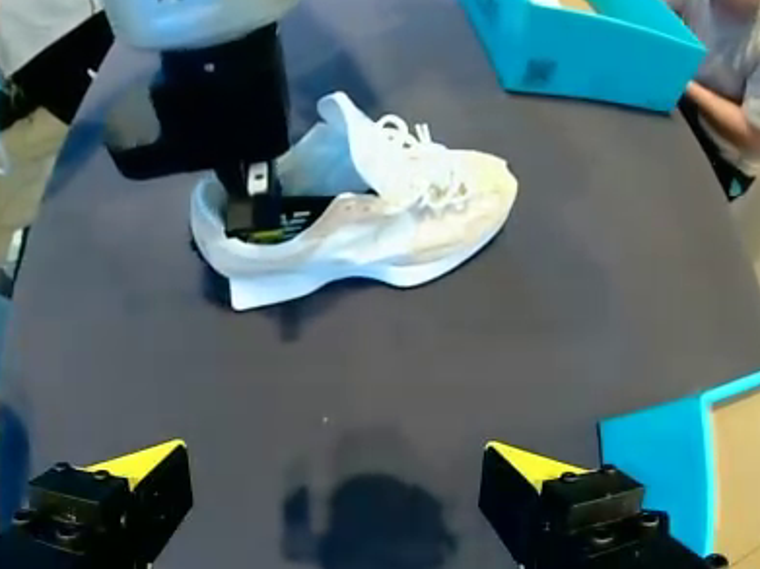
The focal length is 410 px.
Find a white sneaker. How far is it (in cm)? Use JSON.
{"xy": [397, 230], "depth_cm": 31.2}
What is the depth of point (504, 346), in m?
0.34
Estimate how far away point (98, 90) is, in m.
0.54
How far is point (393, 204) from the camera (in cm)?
28.6
